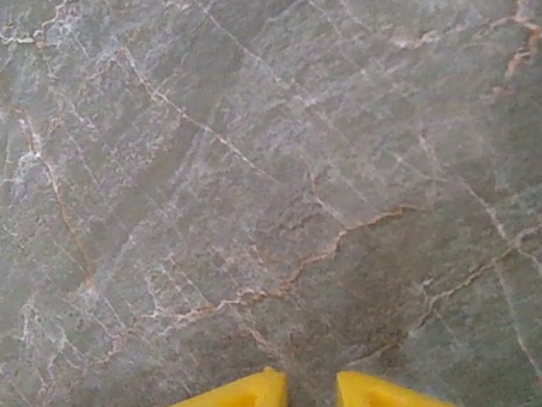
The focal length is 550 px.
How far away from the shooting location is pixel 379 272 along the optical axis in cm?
9.4

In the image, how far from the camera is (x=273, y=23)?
0.092 metres

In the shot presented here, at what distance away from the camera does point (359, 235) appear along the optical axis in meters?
0.094

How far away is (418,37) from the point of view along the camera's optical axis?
81 millimetres

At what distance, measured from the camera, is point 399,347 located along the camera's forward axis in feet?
0.315

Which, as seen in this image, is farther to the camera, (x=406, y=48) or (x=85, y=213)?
(x=85, y=213)

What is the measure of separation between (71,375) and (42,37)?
86 mm

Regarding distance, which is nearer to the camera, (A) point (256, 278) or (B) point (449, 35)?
(B) point (449, 35)

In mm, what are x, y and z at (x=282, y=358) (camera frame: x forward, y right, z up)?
(110, 2, -31)

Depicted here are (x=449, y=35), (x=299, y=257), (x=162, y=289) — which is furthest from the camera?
(x=162, y=289)

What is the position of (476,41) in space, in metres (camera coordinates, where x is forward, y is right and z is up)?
(0.076, 0.030, 0.023)

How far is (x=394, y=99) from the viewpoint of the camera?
8.5 centimetres

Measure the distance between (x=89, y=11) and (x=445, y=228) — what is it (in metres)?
0.082

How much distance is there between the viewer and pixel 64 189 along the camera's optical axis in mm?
131

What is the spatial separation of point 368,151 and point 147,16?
51 millimetres

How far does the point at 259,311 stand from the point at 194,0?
6.0cm

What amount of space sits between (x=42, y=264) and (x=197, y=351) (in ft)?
0.162

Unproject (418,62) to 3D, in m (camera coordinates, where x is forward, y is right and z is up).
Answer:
(0.081, 0.022, 0.021)

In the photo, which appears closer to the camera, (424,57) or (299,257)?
(424,57)

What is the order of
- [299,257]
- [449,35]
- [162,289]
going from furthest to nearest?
[162,289]
[299,257]
[449,35]

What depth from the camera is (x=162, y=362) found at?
0.424 ft

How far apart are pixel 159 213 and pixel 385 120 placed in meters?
0.054

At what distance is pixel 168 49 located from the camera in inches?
4.15
